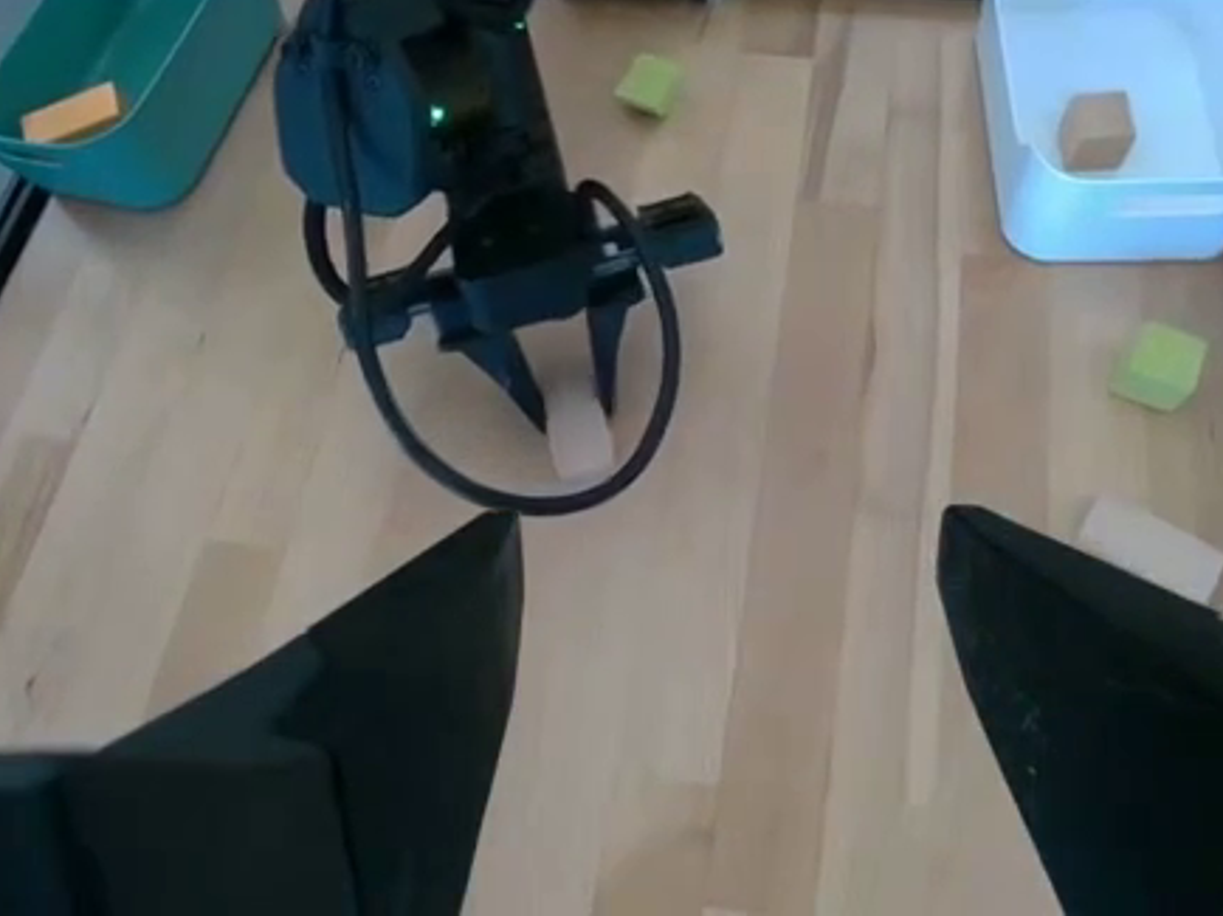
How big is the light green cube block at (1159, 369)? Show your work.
Actual size: about 3.8 cm
Edges: (1148, 403), (1173, 328)
Size in pixels = sqrt((1173 - 1148)^2 + (403 - 328)^2) = 79 px
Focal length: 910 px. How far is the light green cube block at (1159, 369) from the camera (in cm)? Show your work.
Depth = focal length * actual size / size in pixels = 910 * 3.8 / 79 = 43.8 cm
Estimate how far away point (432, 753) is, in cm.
7.2
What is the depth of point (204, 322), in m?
0.53
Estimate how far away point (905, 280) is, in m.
0.50
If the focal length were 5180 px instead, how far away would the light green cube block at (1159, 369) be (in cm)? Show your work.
Depth = focal length * actual size / size in pixels = 5180 * 3.8 / 79 = 249.2 cm
